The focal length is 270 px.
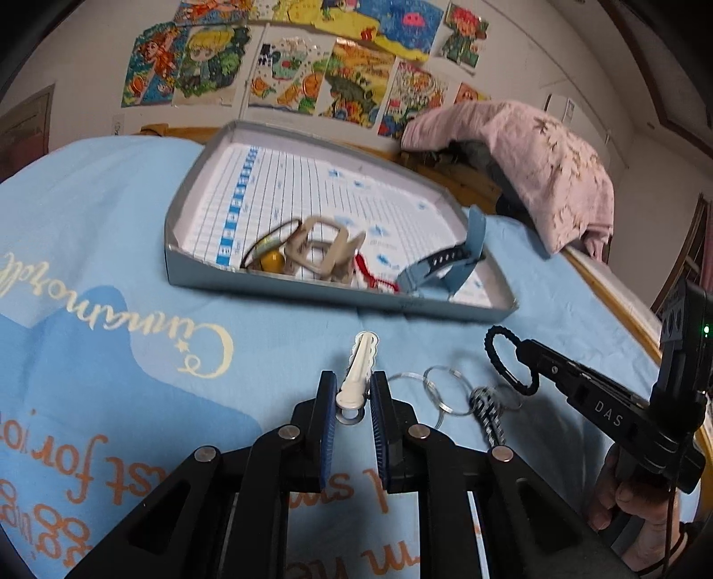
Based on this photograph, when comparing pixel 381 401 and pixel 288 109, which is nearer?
pixel 381 401

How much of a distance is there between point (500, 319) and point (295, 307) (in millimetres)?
225

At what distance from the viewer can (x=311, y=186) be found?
285mm

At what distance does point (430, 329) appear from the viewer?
23.5 centimetres

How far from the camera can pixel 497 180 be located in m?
0.603

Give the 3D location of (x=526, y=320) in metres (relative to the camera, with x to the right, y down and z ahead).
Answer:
(0.215, 0.012, 0.290)

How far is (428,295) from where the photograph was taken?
24.1cm

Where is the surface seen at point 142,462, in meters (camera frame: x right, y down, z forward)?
(-0.088, 0.064, 0.077)

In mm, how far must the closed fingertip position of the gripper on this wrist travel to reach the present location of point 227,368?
68

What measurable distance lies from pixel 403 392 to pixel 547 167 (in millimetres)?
623

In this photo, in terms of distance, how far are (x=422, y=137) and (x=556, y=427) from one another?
39.55 inches

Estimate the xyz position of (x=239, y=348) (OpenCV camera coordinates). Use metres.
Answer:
(-0.066, 0.022, 0.149)

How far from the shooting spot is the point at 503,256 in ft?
1.243

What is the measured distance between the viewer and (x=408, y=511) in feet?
0.341

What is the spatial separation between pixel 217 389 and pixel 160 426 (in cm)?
3.8

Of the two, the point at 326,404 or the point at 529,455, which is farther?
the point at 529,455

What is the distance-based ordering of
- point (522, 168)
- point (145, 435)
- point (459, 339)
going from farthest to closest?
point (522, 168) → point (459, 339) → point (145, 435)

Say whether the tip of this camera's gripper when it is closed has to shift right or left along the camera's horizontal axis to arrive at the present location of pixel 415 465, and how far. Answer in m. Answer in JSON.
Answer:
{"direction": "right", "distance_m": 0.018}

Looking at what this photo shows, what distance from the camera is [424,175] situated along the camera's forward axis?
97.4cm

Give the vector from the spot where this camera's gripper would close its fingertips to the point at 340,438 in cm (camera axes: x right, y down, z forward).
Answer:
(-0.6, 3.1, 0.0)

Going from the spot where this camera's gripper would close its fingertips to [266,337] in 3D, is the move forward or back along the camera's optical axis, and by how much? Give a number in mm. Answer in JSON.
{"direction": "forward", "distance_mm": 32}

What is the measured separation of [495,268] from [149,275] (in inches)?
14.67

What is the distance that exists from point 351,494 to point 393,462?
6.0 cm

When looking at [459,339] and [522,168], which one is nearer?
[459,339]

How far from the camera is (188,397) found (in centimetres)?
11.3

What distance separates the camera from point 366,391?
114mm

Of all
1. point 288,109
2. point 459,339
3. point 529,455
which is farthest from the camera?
point 288,109
